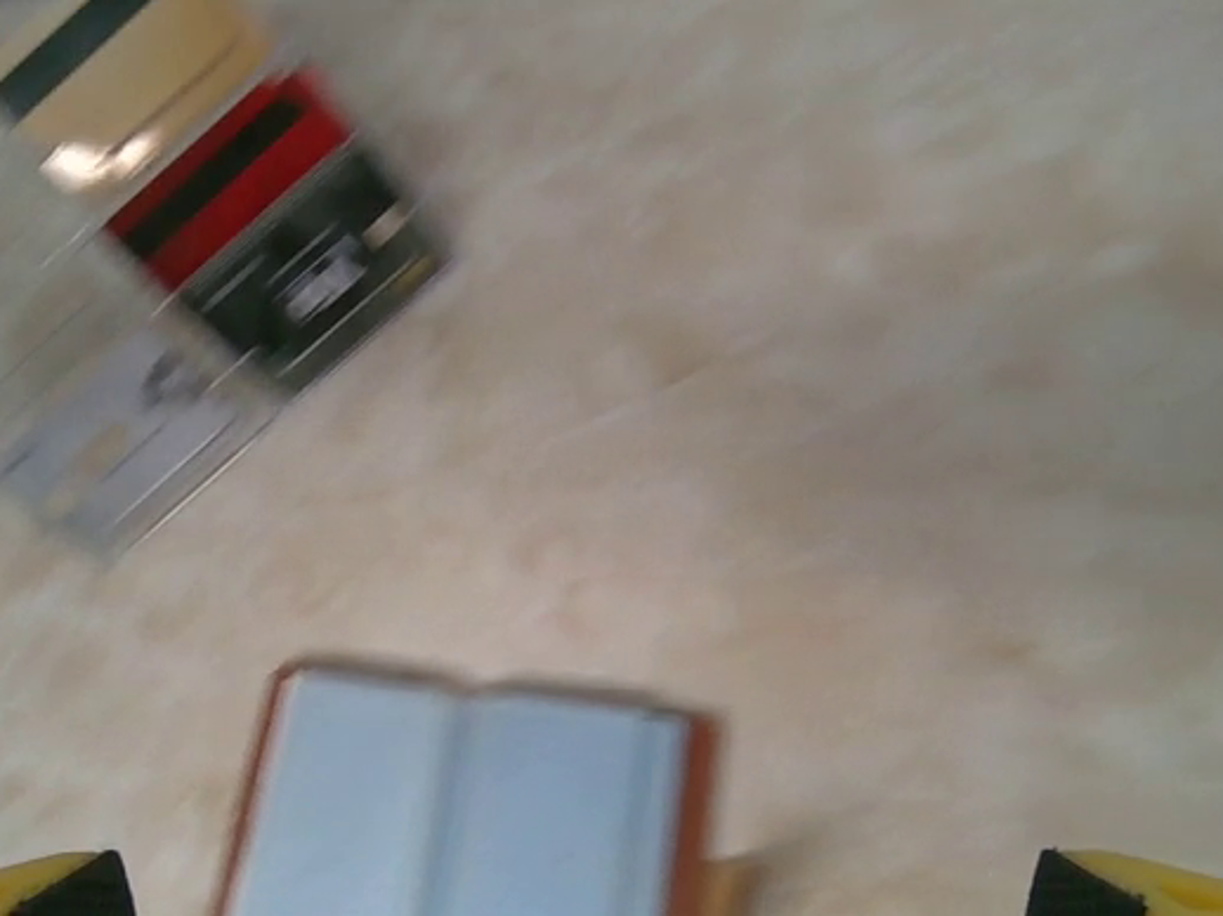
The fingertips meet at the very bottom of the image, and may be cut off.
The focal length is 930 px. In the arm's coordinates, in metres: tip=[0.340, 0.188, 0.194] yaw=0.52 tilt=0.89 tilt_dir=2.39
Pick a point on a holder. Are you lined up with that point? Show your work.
Holder: pixel (459, 869)
Where the gripper would land if it went straight down: (809, 910)
Error right in the image ≈ -0.102 m
Error up in the image ≈ 0.012 m
Image right, in the arm's axes = (cos(yaw), sin(yaw)) = (cos(0.52), sin(0.52)) = (0.868, 0.497)
Image up, in the arm's axes = (-sin(yaw), cos(yaw)) = (-0.497, 0.868)
Move = error right × image right + error up × image up = -0.102 × (0.868, 0.497) + 0.012 × (-0.497, 0.868) = (-0.094, -0.040) m
New position = tip + move = (0.340, 0.188) + (-0.094, -0.040) = (0.246, 0.148) m
Length of the move = √((-0.094)² + (-0.040)²) = 0.102 m
Lined up (within 0.02 m)? 0.102 ≥ 0.02, so no
